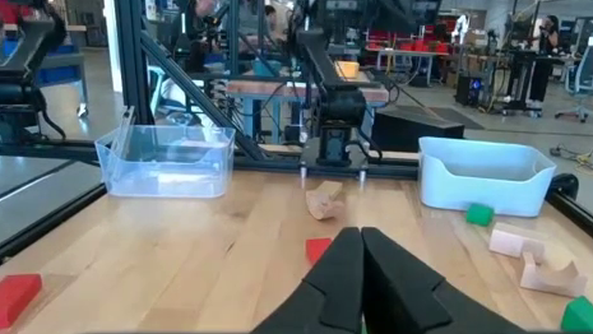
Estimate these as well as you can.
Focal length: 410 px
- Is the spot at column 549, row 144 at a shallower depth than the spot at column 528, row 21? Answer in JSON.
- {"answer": true}
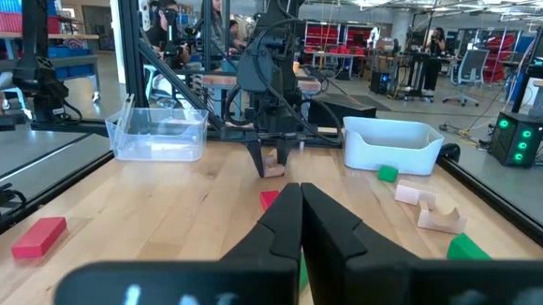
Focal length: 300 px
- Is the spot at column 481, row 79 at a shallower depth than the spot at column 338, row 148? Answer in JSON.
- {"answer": false}
